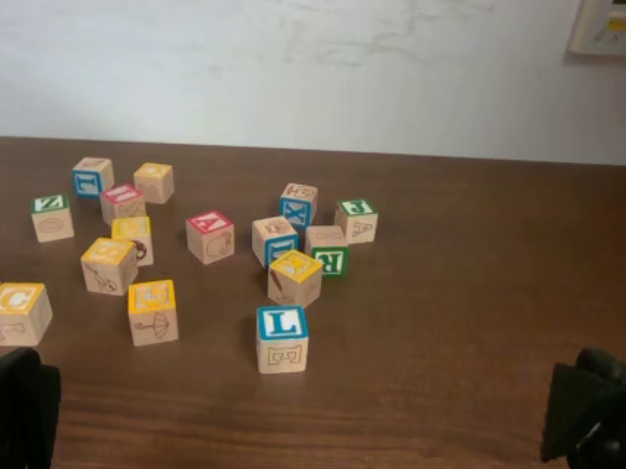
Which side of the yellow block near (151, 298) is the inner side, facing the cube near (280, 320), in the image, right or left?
right

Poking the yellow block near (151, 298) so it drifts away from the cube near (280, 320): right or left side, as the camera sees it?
right

